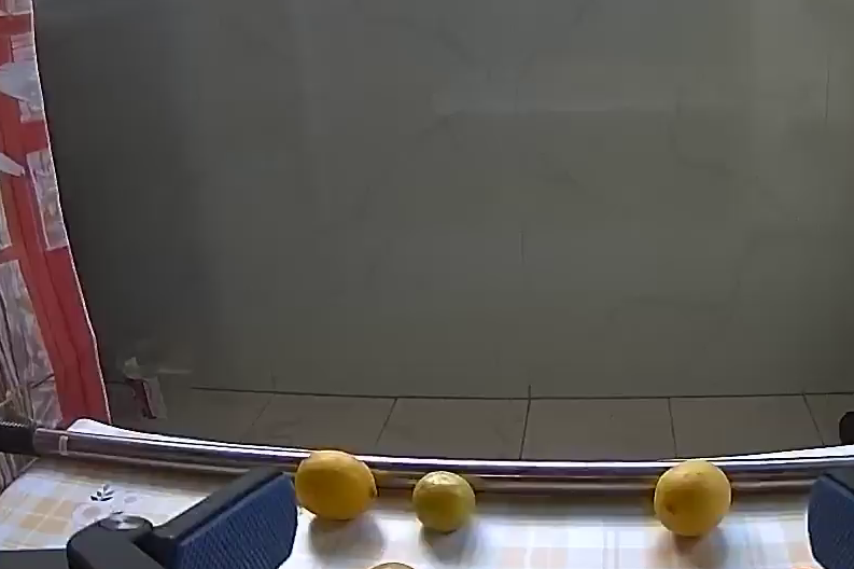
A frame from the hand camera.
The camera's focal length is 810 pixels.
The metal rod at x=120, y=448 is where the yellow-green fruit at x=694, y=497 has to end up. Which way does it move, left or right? Left.
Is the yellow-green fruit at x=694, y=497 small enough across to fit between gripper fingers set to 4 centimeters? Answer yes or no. No.
